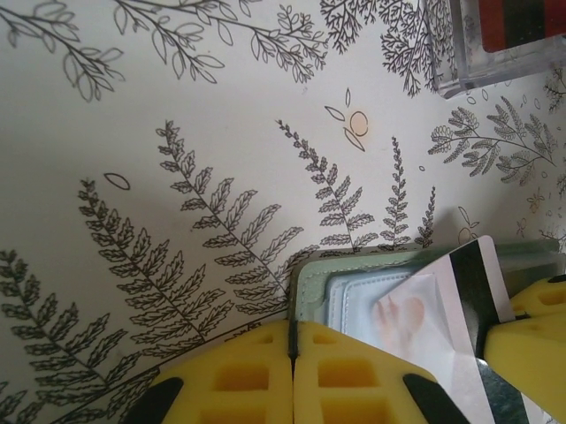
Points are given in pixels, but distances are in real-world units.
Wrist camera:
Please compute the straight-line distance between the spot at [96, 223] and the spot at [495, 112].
15.4 centimetres
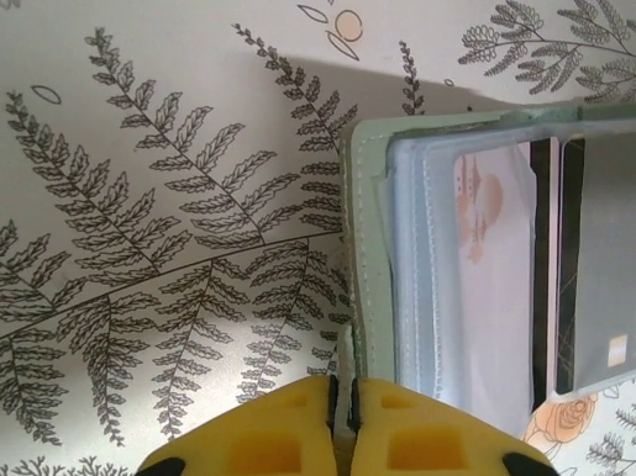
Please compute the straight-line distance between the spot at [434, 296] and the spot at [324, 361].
3.7 centimetres
